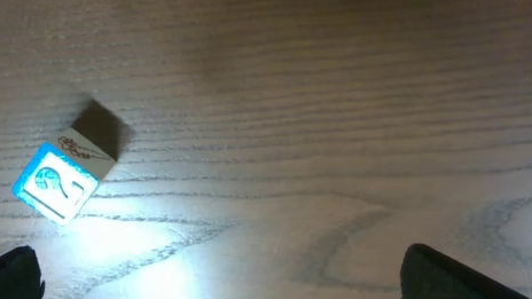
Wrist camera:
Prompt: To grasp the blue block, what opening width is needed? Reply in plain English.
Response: The width across the blue block works out to 2.9 centimetres.

